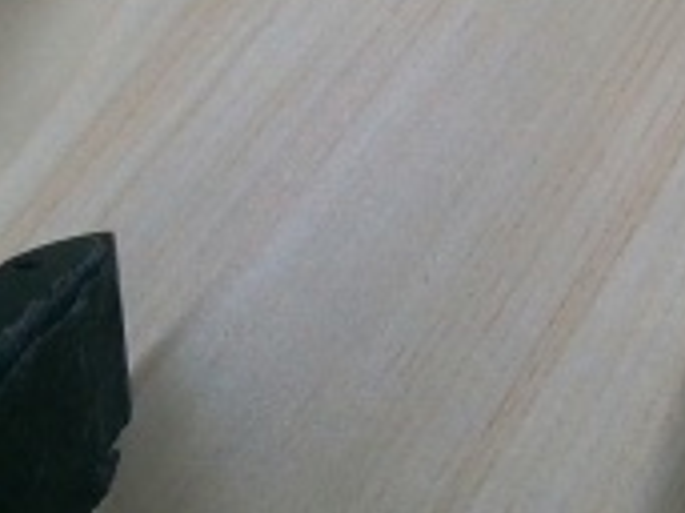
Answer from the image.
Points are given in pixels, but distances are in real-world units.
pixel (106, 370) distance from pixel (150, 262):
32 mm
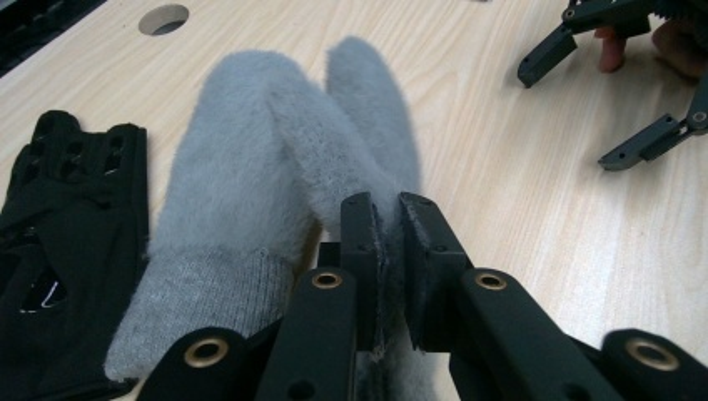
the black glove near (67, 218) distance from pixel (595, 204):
323 mm
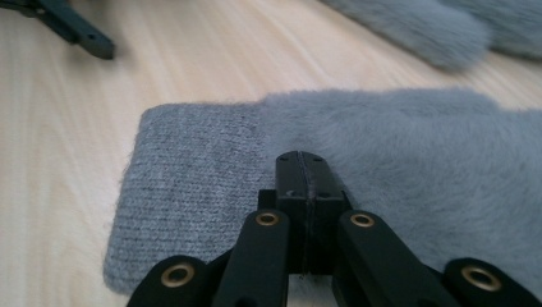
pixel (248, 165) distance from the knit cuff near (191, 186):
27 mm
